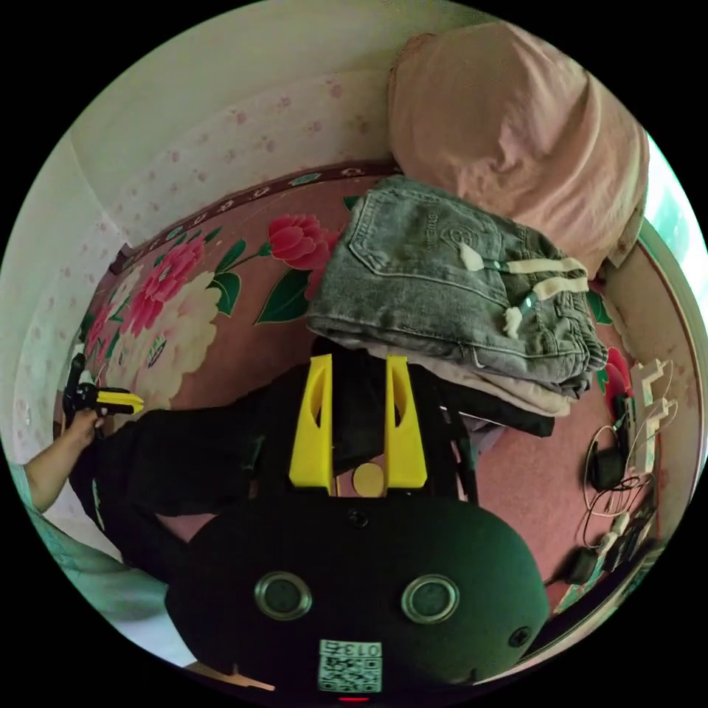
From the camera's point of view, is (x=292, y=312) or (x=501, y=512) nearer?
(x=501, y=512)

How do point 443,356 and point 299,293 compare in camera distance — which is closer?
point 443,356

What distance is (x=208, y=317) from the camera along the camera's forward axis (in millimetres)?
450

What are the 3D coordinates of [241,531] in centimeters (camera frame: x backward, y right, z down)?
(-3.9, -3.1, 4.6)

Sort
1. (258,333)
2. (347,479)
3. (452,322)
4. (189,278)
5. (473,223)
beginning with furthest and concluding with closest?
(189,278), (258,333), (347,479), (473,223), (452,322)

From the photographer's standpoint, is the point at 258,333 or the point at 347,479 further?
the point at 258,333

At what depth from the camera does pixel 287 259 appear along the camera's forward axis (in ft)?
1.651

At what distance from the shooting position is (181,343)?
1.399 ft

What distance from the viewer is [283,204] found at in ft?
2.232

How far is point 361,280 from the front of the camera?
173 millimetres

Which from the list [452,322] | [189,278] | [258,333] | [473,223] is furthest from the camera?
[189,278]

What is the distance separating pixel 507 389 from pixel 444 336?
0.122 metres

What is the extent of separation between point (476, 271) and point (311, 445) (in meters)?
0.210

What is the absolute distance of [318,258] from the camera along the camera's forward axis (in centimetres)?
48.8

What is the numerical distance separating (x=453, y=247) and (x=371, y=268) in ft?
0.305

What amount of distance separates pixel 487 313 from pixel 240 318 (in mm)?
474

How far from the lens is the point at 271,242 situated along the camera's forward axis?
1.827 ft

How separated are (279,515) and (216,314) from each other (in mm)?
547

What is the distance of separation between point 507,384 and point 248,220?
98.1 cm

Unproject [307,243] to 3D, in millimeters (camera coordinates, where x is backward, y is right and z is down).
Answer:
(-523, -138, -326)

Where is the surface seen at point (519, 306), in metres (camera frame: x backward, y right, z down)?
(-0.169, 0.167, -0.054)

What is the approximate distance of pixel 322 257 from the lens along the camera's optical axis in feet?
1.598

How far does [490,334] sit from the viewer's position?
5.93 inches
